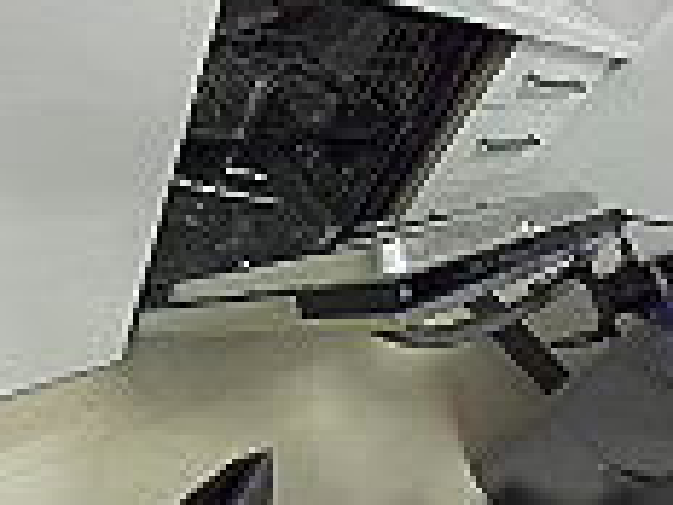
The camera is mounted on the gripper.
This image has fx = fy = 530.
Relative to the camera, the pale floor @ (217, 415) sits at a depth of 110 centimetres.
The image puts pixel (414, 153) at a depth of 102 centimetres.
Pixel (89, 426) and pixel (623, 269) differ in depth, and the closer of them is pixel (623, 269).
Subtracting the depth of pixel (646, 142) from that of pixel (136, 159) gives -52 centimetres.
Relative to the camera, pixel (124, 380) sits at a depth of 102 centimetres.
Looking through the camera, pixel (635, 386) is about 85 centimetres away.
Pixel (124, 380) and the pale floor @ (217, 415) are 20 centimetres apart.
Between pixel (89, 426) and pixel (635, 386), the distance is 94 centimetres.
